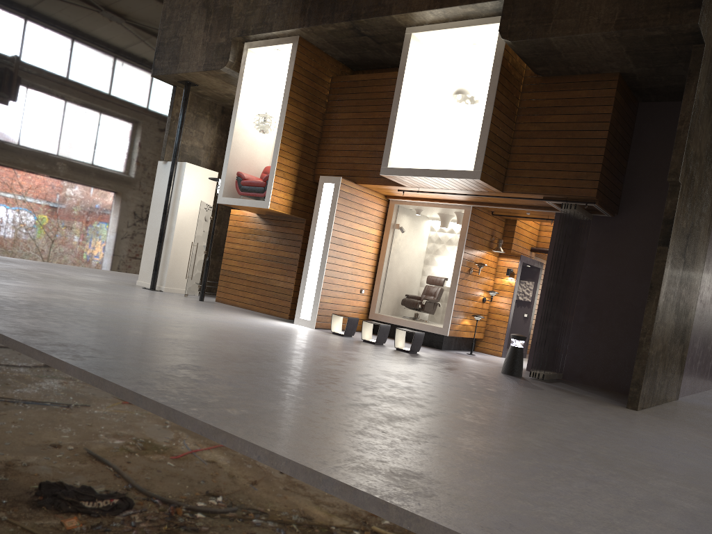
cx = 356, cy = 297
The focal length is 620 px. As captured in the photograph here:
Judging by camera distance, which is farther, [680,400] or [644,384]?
[680,400]

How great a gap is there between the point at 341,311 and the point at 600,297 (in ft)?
16.7

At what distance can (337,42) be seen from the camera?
1236 centimetres

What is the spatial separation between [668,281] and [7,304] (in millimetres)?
9022

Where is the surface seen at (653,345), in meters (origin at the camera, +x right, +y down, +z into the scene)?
(4.25, 0.69, 8.79)

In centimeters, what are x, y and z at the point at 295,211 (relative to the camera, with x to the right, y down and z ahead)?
(-129, -183, 1309)

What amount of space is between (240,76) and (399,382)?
8912 millimetres

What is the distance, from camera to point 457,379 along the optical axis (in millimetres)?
8467

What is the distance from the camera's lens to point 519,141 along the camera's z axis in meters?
10.6

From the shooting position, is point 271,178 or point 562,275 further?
point 271,178

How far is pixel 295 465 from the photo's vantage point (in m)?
3.54

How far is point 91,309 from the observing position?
901 centimetres

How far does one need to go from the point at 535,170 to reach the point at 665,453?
5.89 meters

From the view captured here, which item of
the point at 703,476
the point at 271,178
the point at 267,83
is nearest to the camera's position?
the point at 703,476

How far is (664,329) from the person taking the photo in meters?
9.21

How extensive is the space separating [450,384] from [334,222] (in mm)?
5388

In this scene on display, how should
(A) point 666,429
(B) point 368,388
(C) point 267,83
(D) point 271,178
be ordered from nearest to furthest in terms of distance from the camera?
1. (B) point 368,388
2. (A) point 666,429
3. (D) point 271,178
4. (C) point 267,83

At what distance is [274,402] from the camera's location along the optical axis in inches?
197

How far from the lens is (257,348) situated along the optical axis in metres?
8.05

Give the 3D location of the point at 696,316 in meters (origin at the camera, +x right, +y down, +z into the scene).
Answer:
(6.49, 0.36, 11.75)

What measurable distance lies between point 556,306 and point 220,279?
8.08 metres

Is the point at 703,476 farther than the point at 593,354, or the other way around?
the point at 593,354

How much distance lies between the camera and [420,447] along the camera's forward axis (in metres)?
4.39
